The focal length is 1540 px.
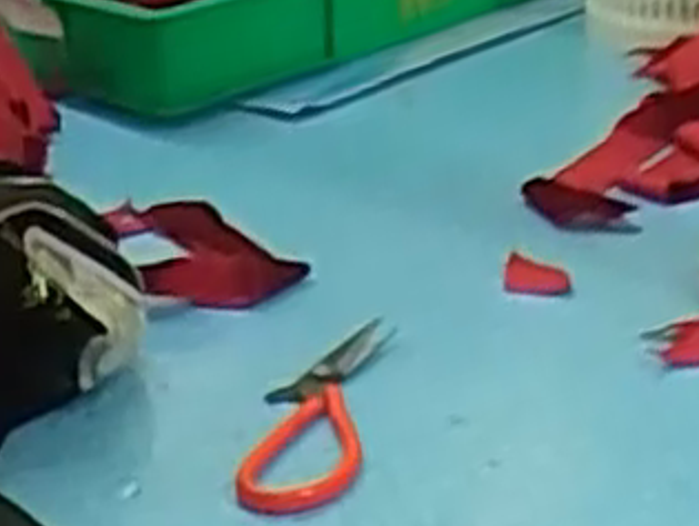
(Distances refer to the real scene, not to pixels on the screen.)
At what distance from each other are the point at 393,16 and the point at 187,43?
0.558 ft

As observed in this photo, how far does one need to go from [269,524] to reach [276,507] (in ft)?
0.033

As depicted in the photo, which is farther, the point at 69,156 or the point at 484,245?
the point at 69,156

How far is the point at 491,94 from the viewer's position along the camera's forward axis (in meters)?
1.068

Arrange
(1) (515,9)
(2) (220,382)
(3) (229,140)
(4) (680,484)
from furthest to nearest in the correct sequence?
1. (1) (515,9)
2. (3) (229,140)
3. (2) (220,382)
4. (4) (680,484)

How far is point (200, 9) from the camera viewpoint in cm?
103.6

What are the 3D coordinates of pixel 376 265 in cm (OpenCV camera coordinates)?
(1.4, 0.1, 80.9)

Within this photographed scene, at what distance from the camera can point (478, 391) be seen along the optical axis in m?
0.712

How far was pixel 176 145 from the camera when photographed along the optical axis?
103.2 centimetres

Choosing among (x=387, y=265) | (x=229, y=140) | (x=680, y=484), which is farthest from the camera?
(x=229, y=140)

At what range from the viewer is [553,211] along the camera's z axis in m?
0.876

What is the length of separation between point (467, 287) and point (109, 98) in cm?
41.1

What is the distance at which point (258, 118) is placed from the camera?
104.2cm

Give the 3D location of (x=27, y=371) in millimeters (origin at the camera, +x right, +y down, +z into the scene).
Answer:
(-143, 48, 678)

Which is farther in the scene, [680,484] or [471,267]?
[471,267]

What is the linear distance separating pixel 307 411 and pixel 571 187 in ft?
0.914

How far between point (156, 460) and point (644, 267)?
0.294m

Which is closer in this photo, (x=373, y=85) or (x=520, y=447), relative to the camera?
(x=520, y=447)

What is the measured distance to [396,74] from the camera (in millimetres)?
1116

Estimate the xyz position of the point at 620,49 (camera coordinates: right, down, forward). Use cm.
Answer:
(19.2, -15.1, 110.5)

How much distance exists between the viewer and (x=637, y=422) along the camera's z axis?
0.682 metres

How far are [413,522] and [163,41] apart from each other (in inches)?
20.88

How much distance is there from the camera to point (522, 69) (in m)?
1.102
